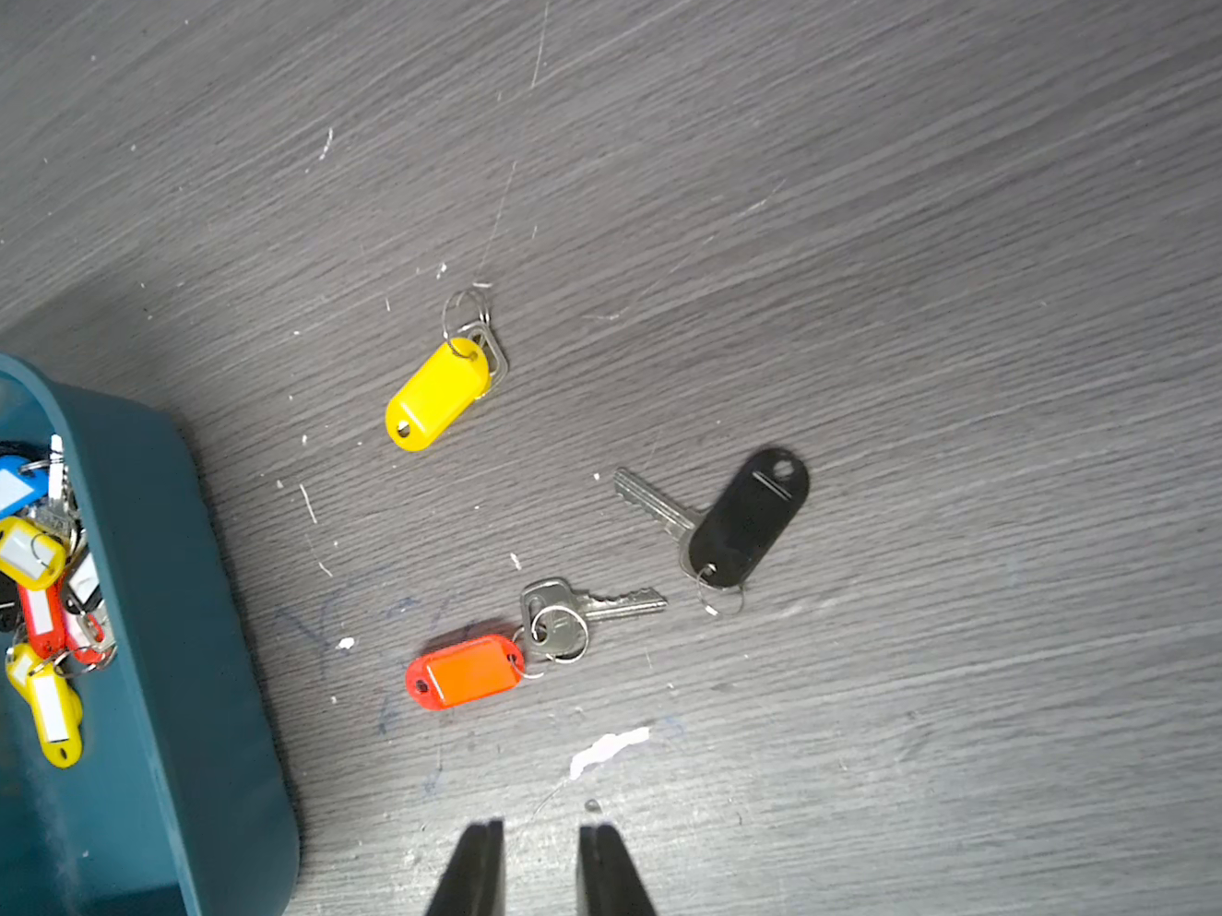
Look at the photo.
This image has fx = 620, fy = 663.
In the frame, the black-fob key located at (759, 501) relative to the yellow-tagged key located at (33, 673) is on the right.
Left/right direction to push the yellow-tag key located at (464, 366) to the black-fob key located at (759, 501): right.
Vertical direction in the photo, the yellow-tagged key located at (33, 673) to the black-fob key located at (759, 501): up.
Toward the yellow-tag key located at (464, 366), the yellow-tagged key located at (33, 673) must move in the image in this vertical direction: up.
